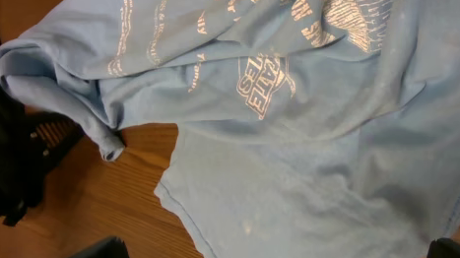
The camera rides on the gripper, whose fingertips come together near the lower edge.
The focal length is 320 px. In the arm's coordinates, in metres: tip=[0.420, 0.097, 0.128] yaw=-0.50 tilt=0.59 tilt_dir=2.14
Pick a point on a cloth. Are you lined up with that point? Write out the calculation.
Cloth: pixel (353, 79)
Going straight down, the gripper lands at: (382, 163)
Offset right in the image ≈ -0.022 m
Offset up in the image ≈ 0.054 m
Image right, in the arm's axes = (cos(yaw), sin(yaw)) = (cos(-0.50), sin(-0.50)) = (0.878, -0.479)
Image up, in the arm's axes = (-sin(yaw), cos(yaw)) = (0.479, 0.878)
Move = offset right · image right + offset up · image up = -0.022 · (0.878, -0.479) + 0.054 · (0.479, 0.878) = (0.007, 0.058) m
Target = tip + move = (0.420, 0.097) + (0.007, 0.058) = (0.427, 0.155) m
Distance to move = √(0.007² + 0.058²) = 0.058 m
Lined up (within 0.02 m)? 0.058 ≥ 0.02, so no
